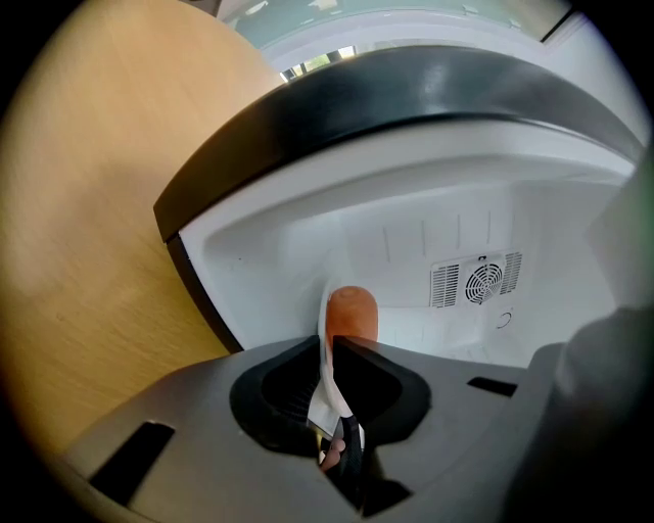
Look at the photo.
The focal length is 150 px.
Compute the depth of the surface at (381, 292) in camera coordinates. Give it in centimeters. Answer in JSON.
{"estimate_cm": 27.4}
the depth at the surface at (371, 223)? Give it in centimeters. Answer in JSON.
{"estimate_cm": 23.0}
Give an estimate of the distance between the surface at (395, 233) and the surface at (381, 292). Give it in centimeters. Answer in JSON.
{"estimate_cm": 11.2}
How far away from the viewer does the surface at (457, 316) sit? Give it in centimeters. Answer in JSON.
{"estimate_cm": 25.4}
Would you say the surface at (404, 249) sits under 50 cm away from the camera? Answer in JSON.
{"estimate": true}
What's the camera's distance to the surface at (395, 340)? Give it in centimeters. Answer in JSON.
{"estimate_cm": 31.3}
